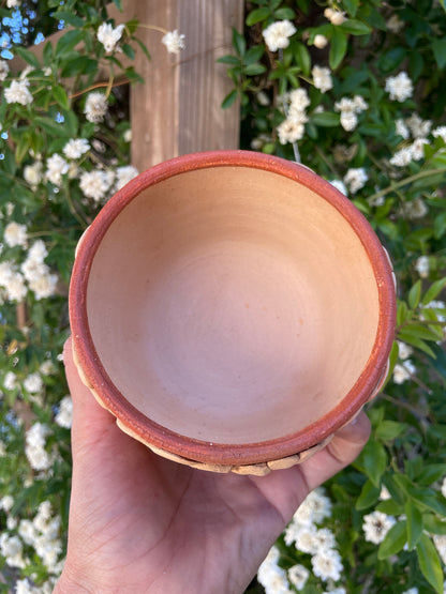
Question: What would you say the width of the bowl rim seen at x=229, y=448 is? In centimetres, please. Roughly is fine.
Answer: That'd be about 12 centimetres.

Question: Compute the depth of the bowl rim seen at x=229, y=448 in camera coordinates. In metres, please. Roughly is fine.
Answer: About 0.28 metres from the camera.

